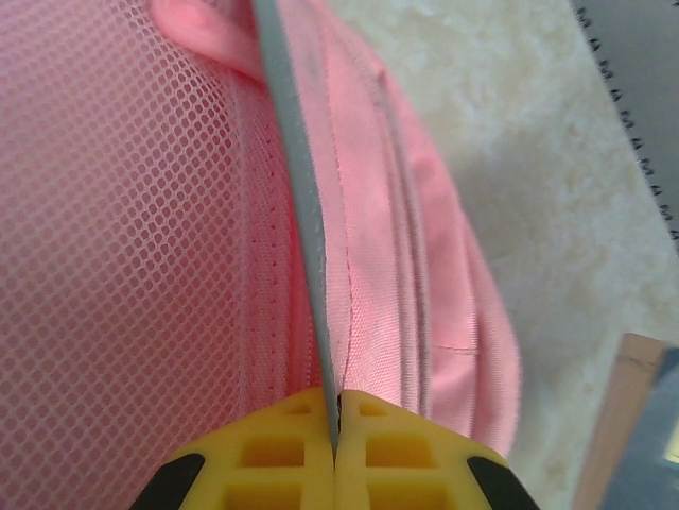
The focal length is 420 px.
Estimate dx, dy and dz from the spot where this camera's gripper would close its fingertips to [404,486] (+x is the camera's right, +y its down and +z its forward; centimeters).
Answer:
(0.8, -0.1, -3.3)

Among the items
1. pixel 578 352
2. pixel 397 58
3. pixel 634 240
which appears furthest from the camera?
pixel 634 240

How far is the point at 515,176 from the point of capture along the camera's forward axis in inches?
11.94

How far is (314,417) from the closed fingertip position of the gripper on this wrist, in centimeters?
1.6

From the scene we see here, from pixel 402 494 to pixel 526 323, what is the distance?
10.29 inches

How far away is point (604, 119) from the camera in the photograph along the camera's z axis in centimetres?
37.6

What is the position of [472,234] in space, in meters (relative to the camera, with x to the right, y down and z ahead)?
(0.091, -0.014, 0.274)

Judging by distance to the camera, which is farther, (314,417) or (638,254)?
(638,254)

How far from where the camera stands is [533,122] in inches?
12.68

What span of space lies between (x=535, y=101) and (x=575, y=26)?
11.2 centimetres

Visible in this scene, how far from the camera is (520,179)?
30.6cm

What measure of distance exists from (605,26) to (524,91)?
21.2cm

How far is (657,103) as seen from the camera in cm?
43.9

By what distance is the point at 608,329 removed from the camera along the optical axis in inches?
13.38

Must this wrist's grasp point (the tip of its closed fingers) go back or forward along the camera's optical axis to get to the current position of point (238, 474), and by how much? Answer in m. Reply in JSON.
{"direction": "back", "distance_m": 0.032}

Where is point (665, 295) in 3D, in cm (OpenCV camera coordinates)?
(31.6, 3.9, 39.4)

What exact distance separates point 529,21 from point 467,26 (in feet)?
0.26

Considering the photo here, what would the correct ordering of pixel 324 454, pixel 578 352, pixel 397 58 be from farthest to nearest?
1. pixel 578 352
2. pixel 397 58
3. pixel 324 454

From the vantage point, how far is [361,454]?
6.7 cm

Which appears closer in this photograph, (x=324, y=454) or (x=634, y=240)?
(x=324, y=454)

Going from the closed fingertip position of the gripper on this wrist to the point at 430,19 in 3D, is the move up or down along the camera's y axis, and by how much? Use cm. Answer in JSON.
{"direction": "up", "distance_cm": 19.4}

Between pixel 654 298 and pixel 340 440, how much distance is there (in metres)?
0.43

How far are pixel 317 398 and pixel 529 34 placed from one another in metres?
0.36

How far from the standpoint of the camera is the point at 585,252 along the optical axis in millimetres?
336

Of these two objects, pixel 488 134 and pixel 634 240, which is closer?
pixel 488 134

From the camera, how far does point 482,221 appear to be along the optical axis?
280 mm

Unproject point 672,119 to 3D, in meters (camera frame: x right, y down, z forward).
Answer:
(0.357, -0.144, 0.437)
